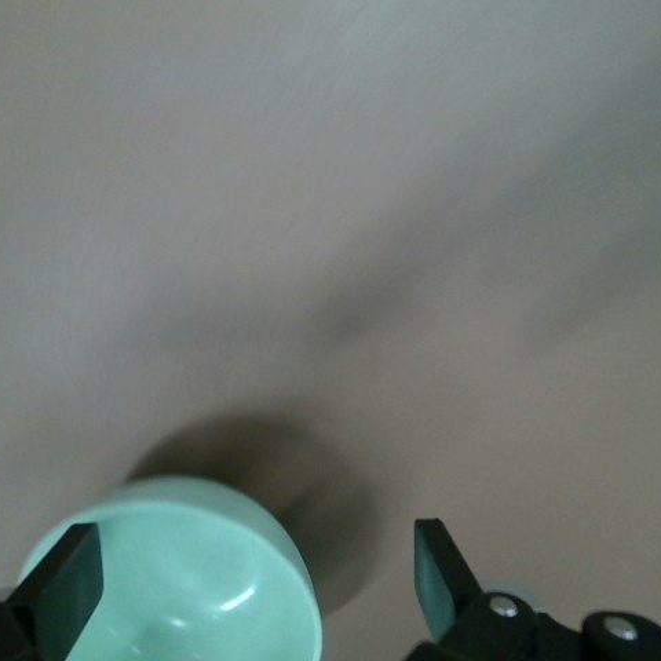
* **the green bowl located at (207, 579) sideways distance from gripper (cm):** 3 to the left
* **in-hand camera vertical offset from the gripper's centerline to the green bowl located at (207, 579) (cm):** 7 down
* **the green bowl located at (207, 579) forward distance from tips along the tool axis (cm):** 9
